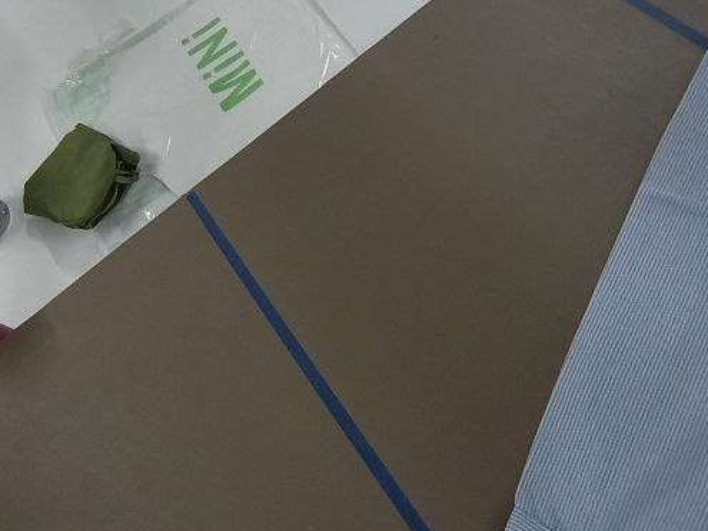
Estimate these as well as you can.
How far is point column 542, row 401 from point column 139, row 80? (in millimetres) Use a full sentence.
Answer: The estimated distance from point column 139, row 80 to point column 542, row 401 is 667 millimetres.
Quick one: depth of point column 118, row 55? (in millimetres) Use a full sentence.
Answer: The range from the camera to point column 118, row 55 is 898 millimetres.
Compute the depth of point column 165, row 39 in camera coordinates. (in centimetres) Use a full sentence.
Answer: The estimated depth of point column 165, row 39 from the camera is 88.1 centimetres.
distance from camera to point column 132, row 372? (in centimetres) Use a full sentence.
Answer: From the lens, point column 132, row 372 is about 55.4 centimetres away.
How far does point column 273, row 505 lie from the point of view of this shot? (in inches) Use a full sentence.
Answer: Point column 273, row 505 has a depth from the camera of 18.6 inches.
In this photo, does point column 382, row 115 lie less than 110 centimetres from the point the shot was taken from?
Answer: Yes.
